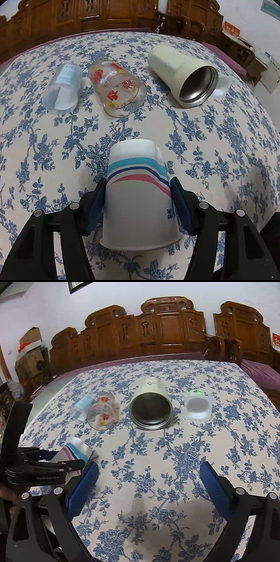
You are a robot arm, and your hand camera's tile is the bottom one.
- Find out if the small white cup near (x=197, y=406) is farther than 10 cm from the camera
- yes
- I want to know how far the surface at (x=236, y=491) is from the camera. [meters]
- 0.061 m
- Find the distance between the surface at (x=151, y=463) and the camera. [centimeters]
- 23.4 cm
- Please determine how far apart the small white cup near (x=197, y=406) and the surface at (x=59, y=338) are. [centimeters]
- 205.6 cm
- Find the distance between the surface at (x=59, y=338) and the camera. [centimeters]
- 135.5 cm
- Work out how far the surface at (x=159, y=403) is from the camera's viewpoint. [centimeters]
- 29.3 cm
